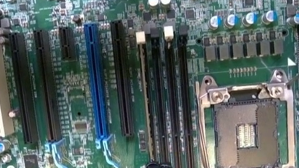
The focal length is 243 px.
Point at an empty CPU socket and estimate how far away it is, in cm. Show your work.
Position in the image: (247, 134)
Edges: (216, 136), (276, 134)
Size in pixels = sqrt((276 - 216)^2 + (136 - 134)^2) = 60 px
True size: about 4.8 cm
Depth = focal length * true size / size in pixels = 243 * 4.8 / 60 = 19.4 cm
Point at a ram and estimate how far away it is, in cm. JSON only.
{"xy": [144, 98], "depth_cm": 19.5}
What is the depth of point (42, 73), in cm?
19.1
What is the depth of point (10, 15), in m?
0.20
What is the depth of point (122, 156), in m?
0.20
